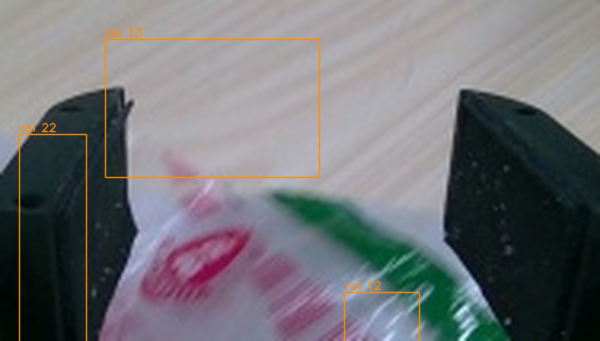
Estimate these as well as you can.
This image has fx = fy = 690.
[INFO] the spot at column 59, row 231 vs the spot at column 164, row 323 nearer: The spot at column 59, row 231.
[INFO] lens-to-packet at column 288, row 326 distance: 15 centimetres.
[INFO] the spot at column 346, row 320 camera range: 14 centimetres.
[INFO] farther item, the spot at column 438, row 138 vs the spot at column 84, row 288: The spot at column 438, row 138.
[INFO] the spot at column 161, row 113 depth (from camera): 22 centimetres.
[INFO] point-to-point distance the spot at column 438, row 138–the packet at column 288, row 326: 10 centimetres.
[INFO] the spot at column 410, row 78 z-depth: 24 centimetres.
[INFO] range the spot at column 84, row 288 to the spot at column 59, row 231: 1 centimetre.
